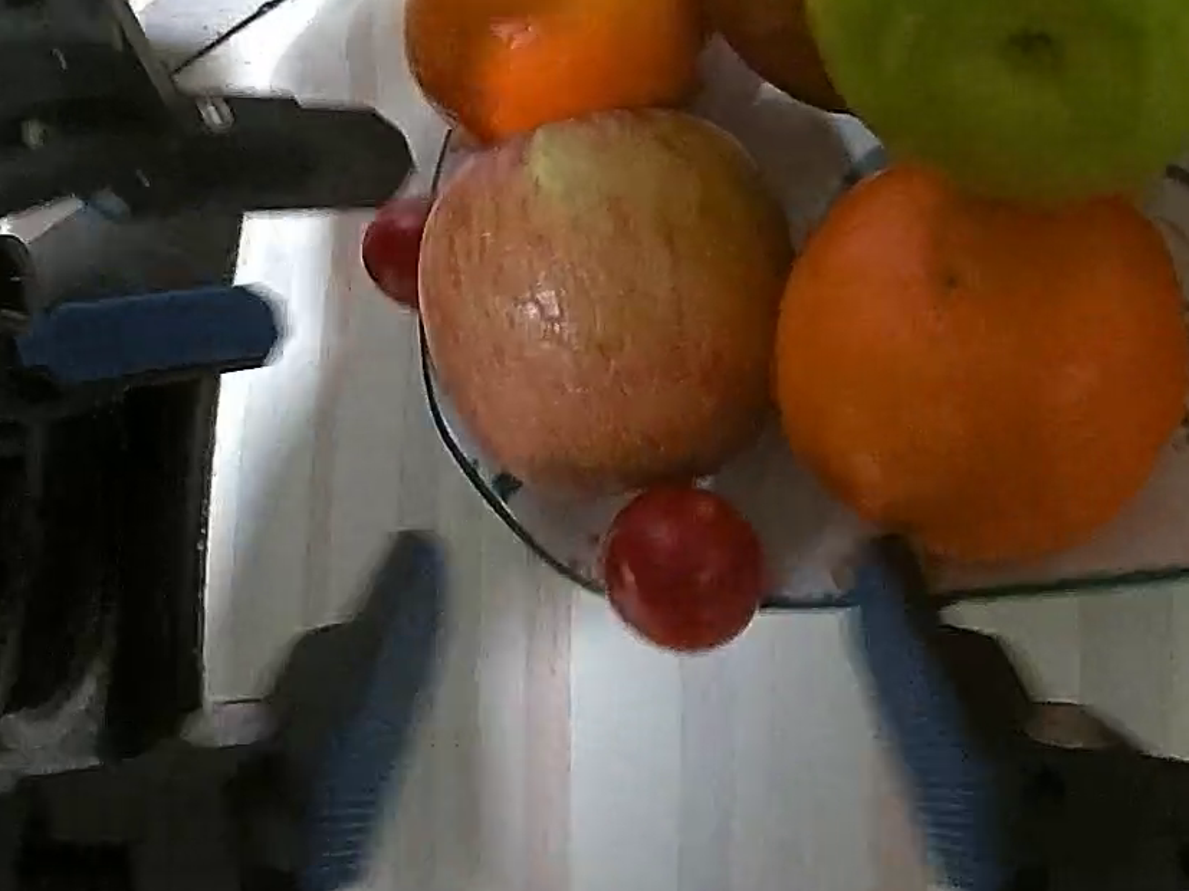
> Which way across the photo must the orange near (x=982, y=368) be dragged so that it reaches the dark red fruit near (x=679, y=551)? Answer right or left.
left
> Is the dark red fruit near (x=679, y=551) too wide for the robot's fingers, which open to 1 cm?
yes
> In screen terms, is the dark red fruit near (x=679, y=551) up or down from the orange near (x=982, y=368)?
down
